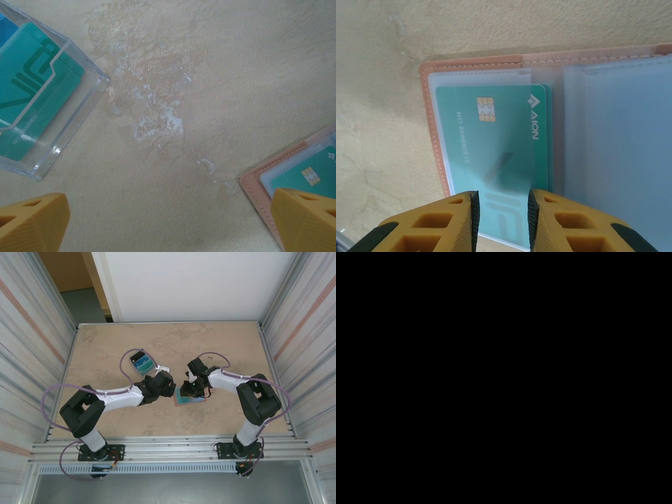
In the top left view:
- the surface at (161, 153) z-depth: 16 cm
- z offset the surface at (179, 20) from the surface at (9, 11): 5 cm
- the surface at (235, 115) camera depth: 17 cm
- closer to camera (the surface at (308, 172) vs the surface at (241, 61)): the surface at (308, 172)
